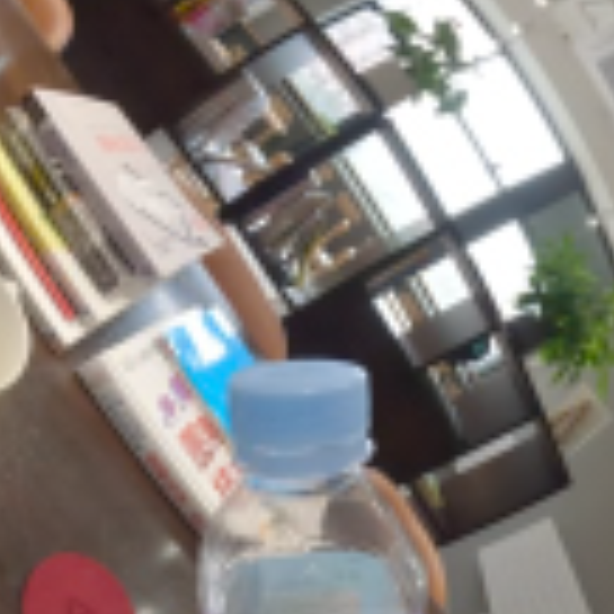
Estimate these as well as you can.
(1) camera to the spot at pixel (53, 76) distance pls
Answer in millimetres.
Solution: 613 millimetres
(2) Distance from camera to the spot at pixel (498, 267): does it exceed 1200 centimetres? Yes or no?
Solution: No
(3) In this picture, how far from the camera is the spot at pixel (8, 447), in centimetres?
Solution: 26.2 centimetres
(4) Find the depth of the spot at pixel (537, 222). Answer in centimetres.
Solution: 596.6 centimetres
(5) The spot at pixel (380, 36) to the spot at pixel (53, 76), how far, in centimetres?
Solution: 596.2 centimetres
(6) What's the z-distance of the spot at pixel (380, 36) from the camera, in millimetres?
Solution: 5520 millimetres
